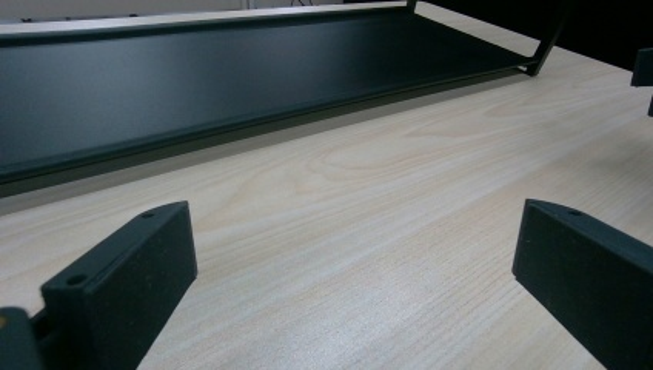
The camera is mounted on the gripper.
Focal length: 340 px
<question>What depth does the camera see the spot at (139, 70) at? Answer in a sentence.</question>
<answer>The depth of the spot at (139, 70) is 22.4 cm.</answer>
<question>What depth does the camera see the spot at (325, 248) at? Answer in a sentence.</question>
<answer>The depth of the spot at (325, 248) is 13.6 cm.</answer>
<question>What depth does the camera see the spot at (484, 219) at? Answer in a sentence.</question>
<answer>The depth of the spot at (484, 219) is 15.9 cm.</answer>
<question>What depth does the camera see the spot at (237, 165) at? Answer in a sentence.</question>
<answer>The depth of the spot at (237, 165) is 17.1 cm.</answer>
<question>What depth does the camera see the spot at (425, 102) at? Answer in a sentence.</question>
<answer>The depth of the spot at (425, 102) is 24.9 cm.</answer>
